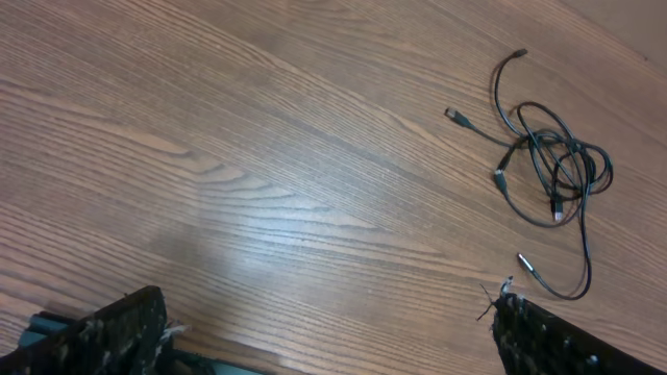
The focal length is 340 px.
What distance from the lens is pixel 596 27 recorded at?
65.4 cm

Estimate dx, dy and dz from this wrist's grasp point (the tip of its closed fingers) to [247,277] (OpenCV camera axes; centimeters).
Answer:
(-10.1, 7.1, 29.9)

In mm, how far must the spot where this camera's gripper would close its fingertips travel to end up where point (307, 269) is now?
330

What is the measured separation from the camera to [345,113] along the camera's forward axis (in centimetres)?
46.4

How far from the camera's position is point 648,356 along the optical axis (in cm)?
56.0

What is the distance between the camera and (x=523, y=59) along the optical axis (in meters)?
0.58

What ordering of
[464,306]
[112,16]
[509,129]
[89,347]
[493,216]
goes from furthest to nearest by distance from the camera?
1. [509,129]
2. [493,216]
3. [464,306]
4. [112,16]
5. [89,347]

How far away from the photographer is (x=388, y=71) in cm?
49.5

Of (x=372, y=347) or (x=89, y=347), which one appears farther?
(x=372, y=347)

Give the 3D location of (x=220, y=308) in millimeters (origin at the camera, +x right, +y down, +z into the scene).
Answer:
(-129, 137, 381)

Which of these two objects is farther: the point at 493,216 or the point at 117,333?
the point at 493,216

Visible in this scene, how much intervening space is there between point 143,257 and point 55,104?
19.1cm

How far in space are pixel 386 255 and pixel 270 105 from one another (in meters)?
0.25

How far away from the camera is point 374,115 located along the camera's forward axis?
477 mm

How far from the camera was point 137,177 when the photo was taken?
37.6 centimetres

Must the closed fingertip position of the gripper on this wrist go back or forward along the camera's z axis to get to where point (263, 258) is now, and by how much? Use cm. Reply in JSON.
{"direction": "forward", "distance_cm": 30.7}

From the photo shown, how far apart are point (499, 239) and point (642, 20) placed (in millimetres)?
607

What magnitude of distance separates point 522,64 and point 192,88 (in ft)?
1.75

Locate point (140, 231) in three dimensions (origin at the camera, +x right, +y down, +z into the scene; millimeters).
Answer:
(-213, 48, 368)

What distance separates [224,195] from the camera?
40.1cm

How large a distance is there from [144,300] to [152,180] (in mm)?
336

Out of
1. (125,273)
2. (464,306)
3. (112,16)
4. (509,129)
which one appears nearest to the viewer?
(125,273)

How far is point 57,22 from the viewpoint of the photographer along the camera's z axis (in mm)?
376

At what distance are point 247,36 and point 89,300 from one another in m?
0.35

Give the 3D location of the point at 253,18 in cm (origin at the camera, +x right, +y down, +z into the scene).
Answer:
(-10.7, -22.5, 44.6)

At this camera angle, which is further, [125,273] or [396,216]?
[396,216]

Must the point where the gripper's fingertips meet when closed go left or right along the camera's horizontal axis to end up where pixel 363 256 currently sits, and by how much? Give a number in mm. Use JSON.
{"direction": "right", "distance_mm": 38}
